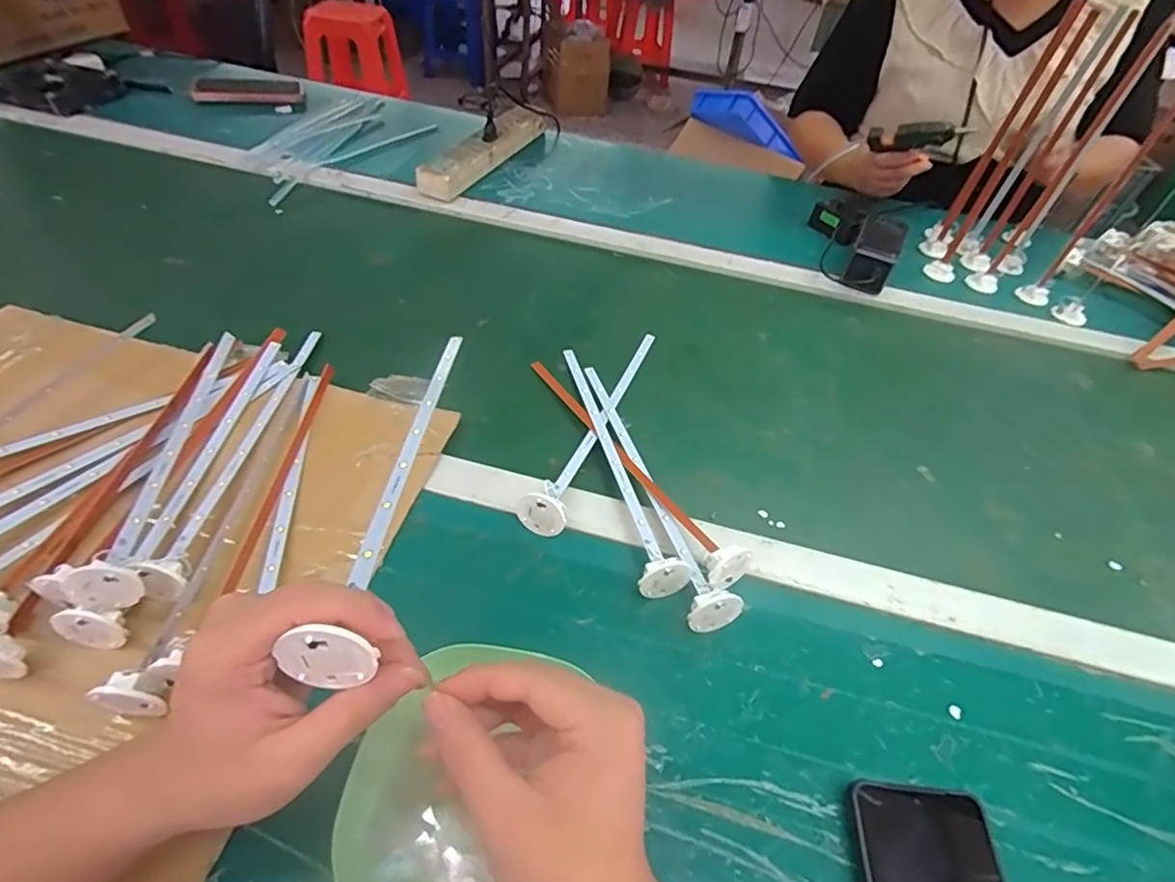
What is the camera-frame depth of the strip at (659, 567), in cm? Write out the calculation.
Edge pixels: (563, 351), (688, 581)
Physical size parallel to the image plane ~ 22.4 cm
Apparent size = sqrt((688 - 563)**2 + (581 - 351)**2) = 262 px
Focal length ~ 580 px
Depth = focal length * physical size / apparent size = 580 * 22.4 / 262 = 49.6 cm
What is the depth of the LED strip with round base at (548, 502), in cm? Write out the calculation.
Edge pixels: (654, 341), (518, 519)
Physical size parallel to the image plane ~ 20.4 cm
Apparent size = sqrt((654 - 518)**2 + (519 - 341)**2) = 224 px
Depth = focal length * physical size / apparent size = 580 * 20.4 / 224 = 52.8 cm
